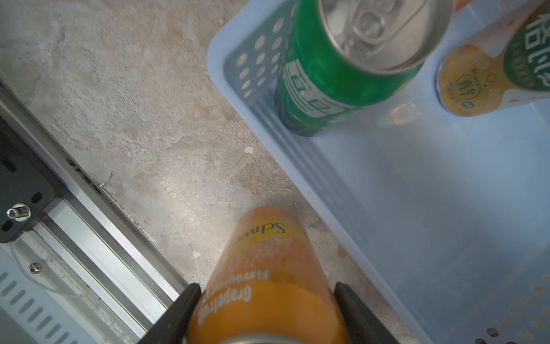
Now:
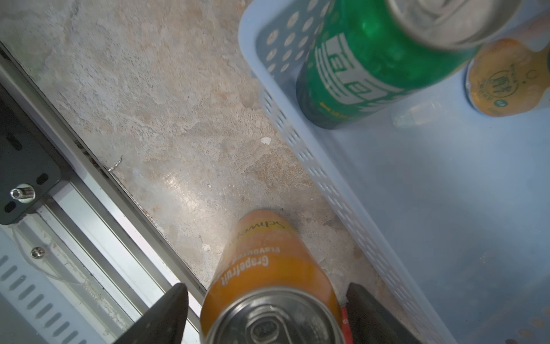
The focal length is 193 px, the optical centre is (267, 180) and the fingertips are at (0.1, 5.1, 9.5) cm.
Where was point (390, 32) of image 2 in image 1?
[335, 61]
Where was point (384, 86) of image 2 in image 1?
[339, 104]
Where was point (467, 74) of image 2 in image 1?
[437, 78]
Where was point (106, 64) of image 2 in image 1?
[93, 86]
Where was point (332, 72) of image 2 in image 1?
[296, 90]
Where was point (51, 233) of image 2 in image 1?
[48, 248]
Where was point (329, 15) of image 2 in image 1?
[291, 35]
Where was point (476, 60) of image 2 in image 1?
[444, 65]
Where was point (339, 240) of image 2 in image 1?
[324, 241]
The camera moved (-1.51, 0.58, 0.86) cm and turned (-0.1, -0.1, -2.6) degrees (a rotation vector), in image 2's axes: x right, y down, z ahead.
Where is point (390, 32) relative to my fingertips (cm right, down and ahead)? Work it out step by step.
Match in image 1: (335, 61)
Lens distortion: small
Corrected for the turn = (335, 61) rotated by (0.1, 0.1, 2.6) degrees = (341, 64)
Disparity in x = 341 - 390 = -49 px
Pixels from centre = 341 - 267 = 74 px
Depth = (focal length * move right - pixels from centre * move ahead) / disparity = (193 * (-1.51) - 74 * 0.86) / (-49) = (-291.43 - 63.64) / (-49) = -355.07 / (-49) = 7.2 cm
Right of the camera ~ 4.6 cm
Down from the camera ~ -5.2 cm
Offset = (right, down, depth) - fingertips = (4.6, -5.2, 7.2) - (0.1, 5.1, 9.5) = (4.5, -10.3, -2.3) cm
Would closing now pinch that exact spot? no
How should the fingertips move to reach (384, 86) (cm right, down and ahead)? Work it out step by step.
Match in image 1: (339, 104)
Lens distortion: small
Corrected for the turn = (339, 104) rotated by (0.1, 0.1, 2.6) degrees = (343, 107)
Disparity in x = 343 - 384 = -41 px
Pixels from centre = 343 - 267 = 76 px
Depth = (focal length * move right - pixels from centre * move ahead) / disparity = (193 * (-1.51) - 76 * 0.86) / (-41) = (-291.43 - 65.36) / (-41) = -356.79 / (-41) = 8.7 cm
Right of the camera ~ 5.3 cm
Down from the camera ~ -4.0 cm
Offset = (right, down, depth) - fingertips = (5.3, -4.0, 8.7) - (0.1, 5.1, 9.5) = (5.2, -9.1, -0.8) cm
Would closing now pinch that exact spot? no
